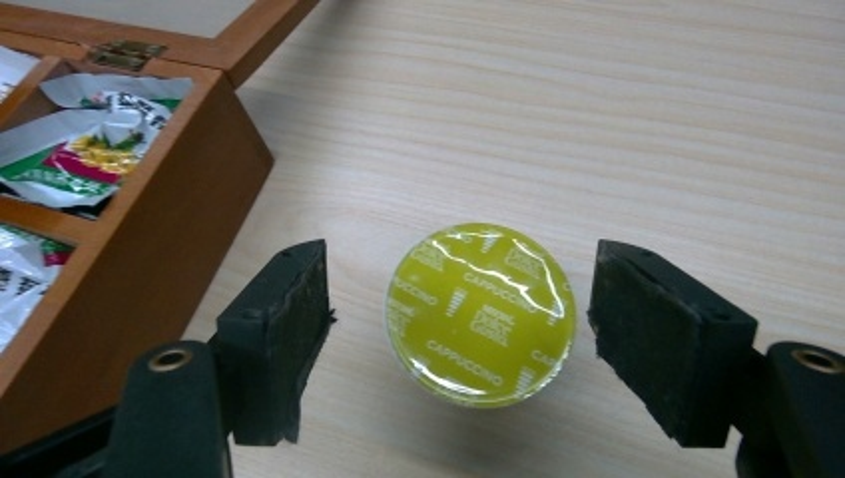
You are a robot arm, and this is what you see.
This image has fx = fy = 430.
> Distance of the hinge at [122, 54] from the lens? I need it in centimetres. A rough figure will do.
16 centimetres
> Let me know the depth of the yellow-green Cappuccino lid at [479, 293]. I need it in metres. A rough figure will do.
0.12 metres
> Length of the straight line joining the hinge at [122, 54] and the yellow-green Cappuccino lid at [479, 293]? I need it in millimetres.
153 millimetres
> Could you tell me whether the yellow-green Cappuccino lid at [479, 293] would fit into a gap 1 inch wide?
no
